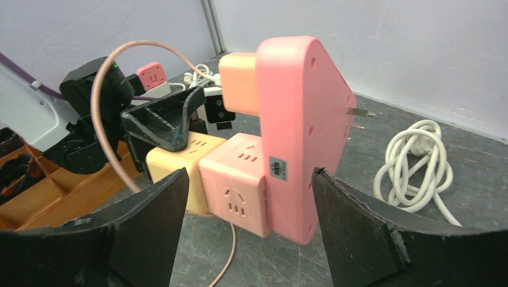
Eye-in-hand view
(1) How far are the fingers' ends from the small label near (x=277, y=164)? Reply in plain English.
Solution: Distance from the fingertips to the small label near (x=277, y=164): 2.3 cm.
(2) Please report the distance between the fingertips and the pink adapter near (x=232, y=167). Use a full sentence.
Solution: The Euclidean distance from the gripper fingertips to the pink adapter near (x=232, y=167) is 4.5 cm.
